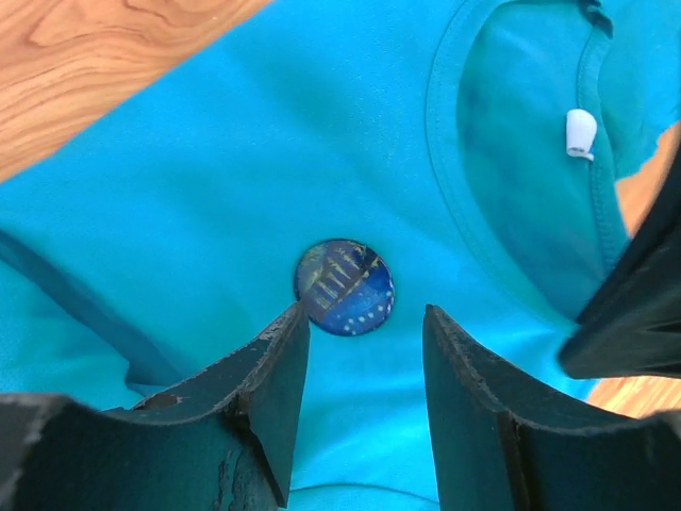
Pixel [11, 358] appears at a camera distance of 18 cm.
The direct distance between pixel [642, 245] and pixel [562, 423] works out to 11 cm.
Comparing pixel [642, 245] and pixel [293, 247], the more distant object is pixel [293, 247].
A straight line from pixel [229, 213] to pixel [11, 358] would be 10 cm long.
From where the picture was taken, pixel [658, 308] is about 13 cm away.
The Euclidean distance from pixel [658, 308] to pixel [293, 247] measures 14 cm.
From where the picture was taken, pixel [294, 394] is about 12 cm away.
